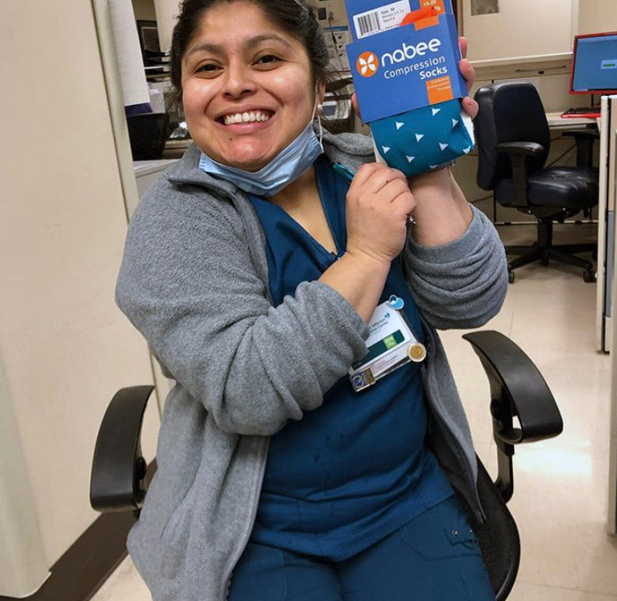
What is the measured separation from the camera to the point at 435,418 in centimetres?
112

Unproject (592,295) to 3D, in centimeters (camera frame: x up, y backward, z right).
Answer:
(3, -355, 150)

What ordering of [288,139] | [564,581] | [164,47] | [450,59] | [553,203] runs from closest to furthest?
1. [450,59]
2. [288,139]
3. [564,581]
4. [164,47]
5. [553,203]

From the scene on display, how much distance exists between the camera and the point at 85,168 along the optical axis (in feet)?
5.54

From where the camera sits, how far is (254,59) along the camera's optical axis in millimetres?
991

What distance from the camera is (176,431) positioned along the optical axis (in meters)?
1.03

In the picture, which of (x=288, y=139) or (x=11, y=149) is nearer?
(x=288, y=139)

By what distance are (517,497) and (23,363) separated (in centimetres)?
144

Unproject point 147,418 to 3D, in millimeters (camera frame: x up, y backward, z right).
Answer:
(-346, -1987, -473)

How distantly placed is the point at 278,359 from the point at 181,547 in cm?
33

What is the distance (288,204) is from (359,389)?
32 centimetres

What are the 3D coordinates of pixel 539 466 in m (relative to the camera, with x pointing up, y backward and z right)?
(-0.53, -2.17, 0.74)

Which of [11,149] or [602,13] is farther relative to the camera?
[602,13]

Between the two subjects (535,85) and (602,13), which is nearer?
(535,85)

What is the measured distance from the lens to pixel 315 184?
1126 millimetres

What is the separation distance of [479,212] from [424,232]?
4.9 inches

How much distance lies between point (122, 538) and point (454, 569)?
119 centimetres

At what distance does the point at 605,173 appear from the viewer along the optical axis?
274cm

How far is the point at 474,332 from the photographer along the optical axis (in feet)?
4.15

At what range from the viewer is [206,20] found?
0.98 meters

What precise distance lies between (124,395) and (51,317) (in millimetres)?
503

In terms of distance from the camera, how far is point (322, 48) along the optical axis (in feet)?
3.54

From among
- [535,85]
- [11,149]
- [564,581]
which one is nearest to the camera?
[11,149]
